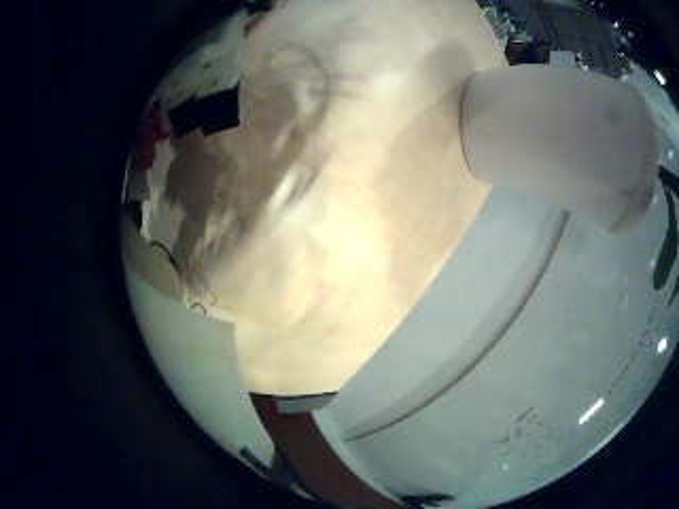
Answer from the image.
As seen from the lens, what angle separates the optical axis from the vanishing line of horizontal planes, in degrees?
About 54°
